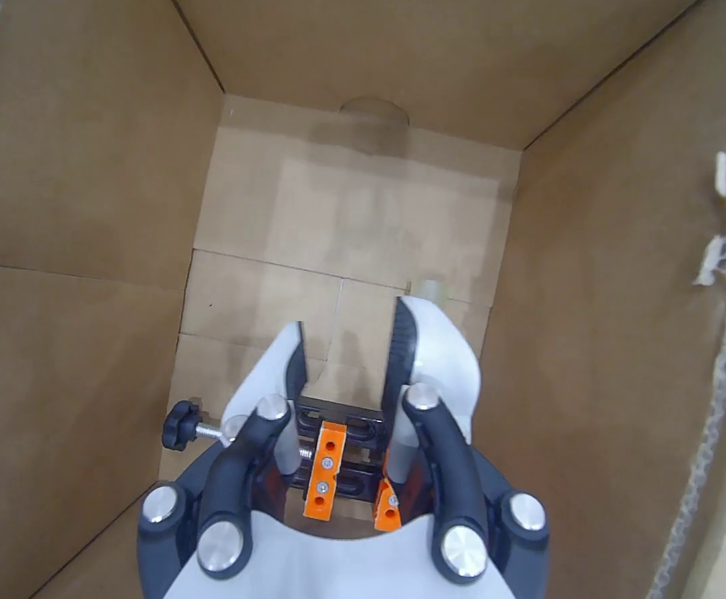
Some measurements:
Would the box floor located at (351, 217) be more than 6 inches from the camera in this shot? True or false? True.
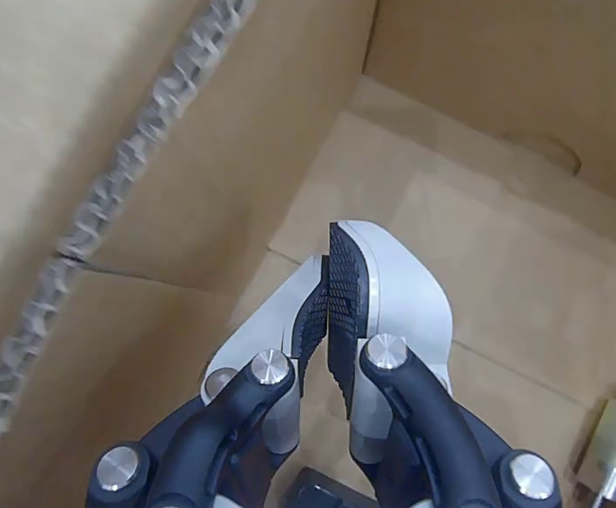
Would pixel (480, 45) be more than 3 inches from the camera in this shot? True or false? True.
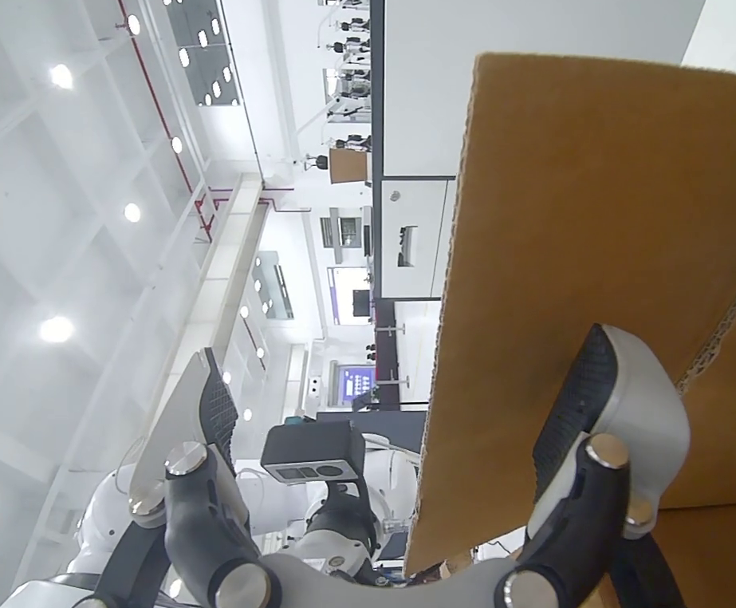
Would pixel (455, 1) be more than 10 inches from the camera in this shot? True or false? True.
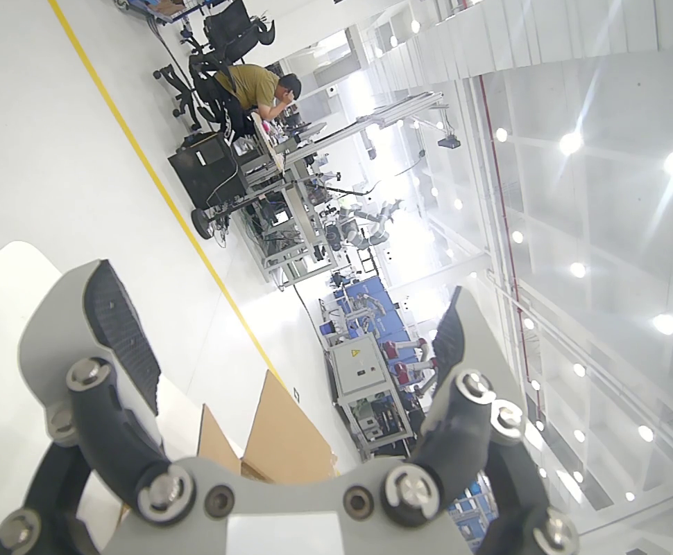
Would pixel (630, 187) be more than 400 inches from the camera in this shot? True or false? False.
